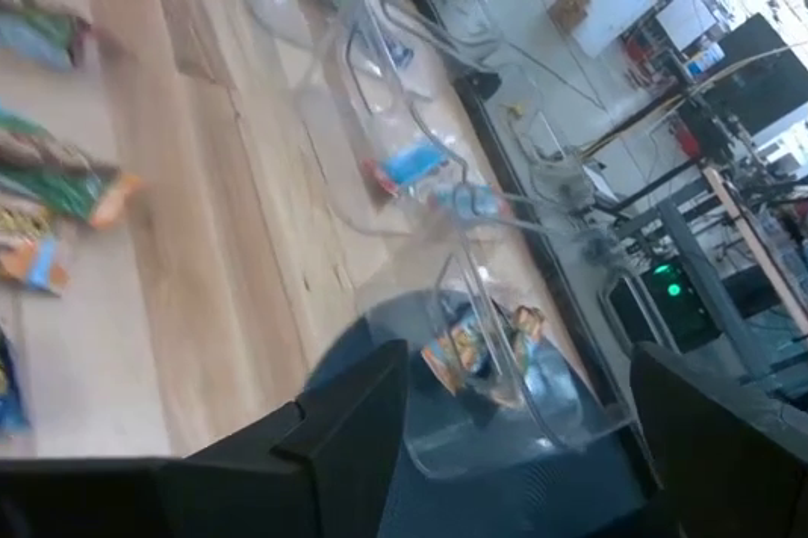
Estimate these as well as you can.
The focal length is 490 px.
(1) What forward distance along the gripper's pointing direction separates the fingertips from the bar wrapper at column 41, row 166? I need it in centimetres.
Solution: Approx. 12.5 cm.
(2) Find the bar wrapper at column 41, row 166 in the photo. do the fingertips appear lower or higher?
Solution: In the photo, the fingertips appear lower than the bar wrapper at column 41, row 166.
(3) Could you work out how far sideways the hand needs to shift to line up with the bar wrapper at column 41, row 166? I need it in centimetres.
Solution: Roughly 20.5 cm left for the bar wrapper at column 41, row 166.
